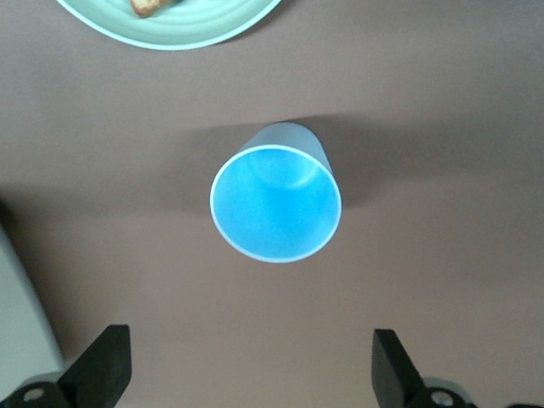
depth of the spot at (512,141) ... 29 cm
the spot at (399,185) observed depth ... 32 cm
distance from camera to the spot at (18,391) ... 11 cm
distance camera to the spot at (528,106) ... 28 cm
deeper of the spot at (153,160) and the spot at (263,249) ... the spot at (153,160)
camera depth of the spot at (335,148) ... 31 cm
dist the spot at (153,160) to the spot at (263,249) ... 13 cm
